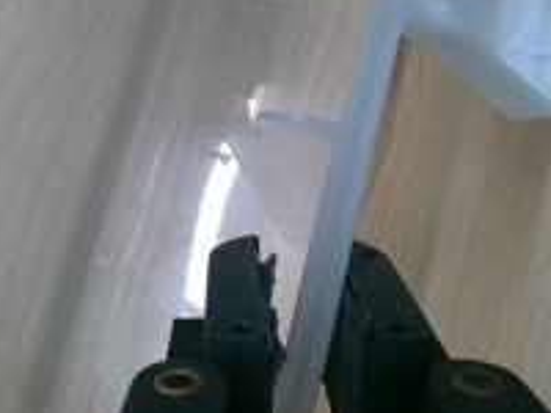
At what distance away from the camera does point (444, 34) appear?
10.7 cm

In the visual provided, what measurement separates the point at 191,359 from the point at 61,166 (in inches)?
5.41

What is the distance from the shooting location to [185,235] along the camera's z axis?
7.37 inches

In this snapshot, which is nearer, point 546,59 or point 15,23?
point 546,59

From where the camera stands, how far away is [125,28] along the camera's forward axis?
0.671 feet

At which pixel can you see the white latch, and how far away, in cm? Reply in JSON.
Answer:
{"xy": [511, 6], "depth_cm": 13.1}

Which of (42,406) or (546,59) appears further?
(42,406)

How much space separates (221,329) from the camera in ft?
0.262

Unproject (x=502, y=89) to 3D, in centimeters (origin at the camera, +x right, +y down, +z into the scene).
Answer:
(4.4, -2.3, 12.3)

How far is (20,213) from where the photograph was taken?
0.193 meters

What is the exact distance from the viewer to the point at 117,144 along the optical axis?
19.6 centimetres

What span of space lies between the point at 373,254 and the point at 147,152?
11.3 cm

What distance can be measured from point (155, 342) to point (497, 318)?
0.333 ft

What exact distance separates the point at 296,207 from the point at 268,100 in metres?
0.037

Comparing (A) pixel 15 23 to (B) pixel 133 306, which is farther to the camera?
(A) pixel 15 23

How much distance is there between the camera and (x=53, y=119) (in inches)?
7.85

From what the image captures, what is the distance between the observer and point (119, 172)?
0.194m

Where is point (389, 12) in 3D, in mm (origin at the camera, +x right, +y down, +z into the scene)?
(16, -27, 89)
